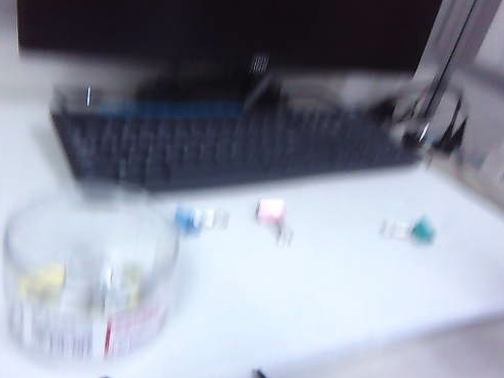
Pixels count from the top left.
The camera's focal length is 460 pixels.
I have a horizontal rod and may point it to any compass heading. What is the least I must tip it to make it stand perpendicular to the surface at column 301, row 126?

85 degrees

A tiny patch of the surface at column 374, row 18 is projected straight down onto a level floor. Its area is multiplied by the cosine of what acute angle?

88 degrees

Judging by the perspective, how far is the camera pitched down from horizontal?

29 degrees

